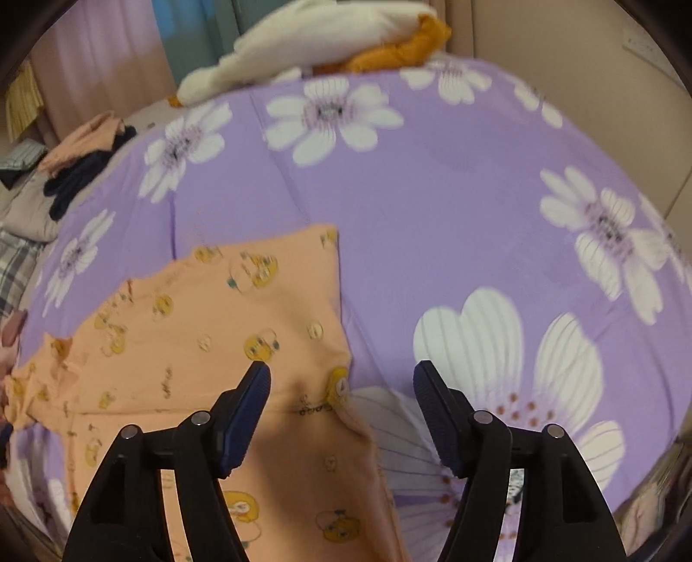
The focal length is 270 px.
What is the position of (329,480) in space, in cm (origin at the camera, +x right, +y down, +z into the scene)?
(-0.9, 10.8, 13.1)

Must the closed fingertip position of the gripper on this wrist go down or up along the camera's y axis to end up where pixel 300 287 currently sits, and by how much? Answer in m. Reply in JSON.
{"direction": "up", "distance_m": 0.044}

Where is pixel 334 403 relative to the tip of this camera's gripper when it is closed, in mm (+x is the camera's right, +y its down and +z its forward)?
(-7, 28, 24)

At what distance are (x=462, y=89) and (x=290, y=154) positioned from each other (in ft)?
1.330

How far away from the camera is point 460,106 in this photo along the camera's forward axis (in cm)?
38.3

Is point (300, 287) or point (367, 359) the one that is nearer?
point (367, 359)

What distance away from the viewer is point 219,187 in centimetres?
31.8

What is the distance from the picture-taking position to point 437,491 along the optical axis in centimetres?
12.1

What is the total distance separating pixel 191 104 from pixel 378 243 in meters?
0.810

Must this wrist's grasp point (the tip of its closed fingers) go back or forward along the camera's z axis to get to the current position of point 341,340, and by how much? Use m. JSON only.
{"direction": "forward", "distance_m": 0.049}

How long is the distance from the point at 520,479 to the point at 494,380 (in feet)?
0.244

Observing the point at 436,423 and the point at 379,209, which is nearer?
the point at 436,423

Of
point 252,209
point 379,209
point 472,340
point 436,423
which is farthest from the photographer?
point 252,209

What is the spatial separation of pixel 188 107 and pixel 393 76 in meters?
0.623

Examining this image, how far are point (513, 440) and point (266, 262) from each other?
0.696 ft

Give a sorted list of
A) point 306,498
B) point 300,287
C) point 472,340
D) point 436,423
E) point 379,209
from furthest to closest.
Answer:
1. point 379,209
2. point 300,287
3. point 472,340
4. point 306,498
5. point 436,423

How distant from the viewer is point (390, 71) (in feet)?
1.327

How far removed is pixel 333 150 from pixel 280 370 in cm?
29.2

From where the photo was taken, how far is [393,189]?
0.891 ft

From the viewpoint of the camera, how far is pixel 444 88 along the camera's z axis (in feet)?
1.293

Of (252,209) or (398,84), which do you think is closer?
(252,209)

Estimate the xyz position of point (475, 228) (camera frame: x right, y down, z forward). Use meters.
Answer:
(0.126, -0.067, 0.231)

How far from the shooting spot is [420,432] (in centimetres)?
14.4

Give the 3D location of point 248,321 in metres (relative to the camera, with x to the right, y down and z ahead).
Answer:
(-0.075, 0.018, 0.197)

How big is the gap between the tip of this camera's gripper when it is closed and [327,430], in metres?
0.049

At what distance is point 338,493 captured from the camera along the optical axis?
0.414ft

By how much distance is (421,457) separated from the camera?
0.443 feet
